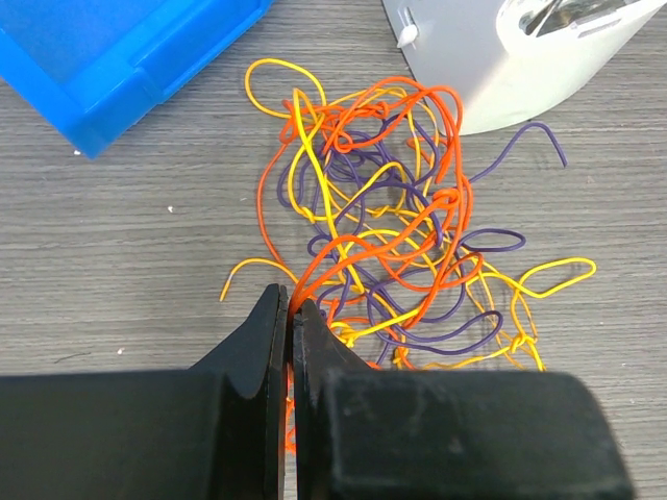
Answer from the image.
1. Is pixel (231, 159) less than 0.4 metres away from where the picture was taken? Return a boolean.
True
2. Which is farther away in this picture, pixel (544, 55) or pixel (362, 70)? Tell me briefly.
Given pixel (544, 55) and pixel (362, 70), the farther one from the lens is pixel (362, 70).
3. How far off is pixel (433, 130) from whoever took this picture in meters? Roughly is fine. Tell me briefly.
Seen from the camera, pixel (433, 130) lies at a depth of 0.24 metres.
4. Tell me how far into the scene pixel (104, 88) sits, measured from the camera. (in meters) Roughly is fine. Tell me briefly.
From the viewpoint of this photo, pixel (104, 88) is 0.17 metres away.
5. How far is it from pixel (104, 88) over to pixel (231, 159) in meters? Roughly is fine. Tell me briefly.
Between pixel (104, 88) and pixel (231, 159), the distance is 0.07 metres.
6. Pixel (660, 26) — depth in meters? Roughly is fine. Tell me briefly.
In this image, the depth of pixel (660, 26) is roughly 0.27 metres.
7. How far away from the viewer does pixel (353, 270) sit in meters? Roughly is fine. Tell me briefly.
The z-distance from the camera to pixel (353, 270) is 0.22 metres.
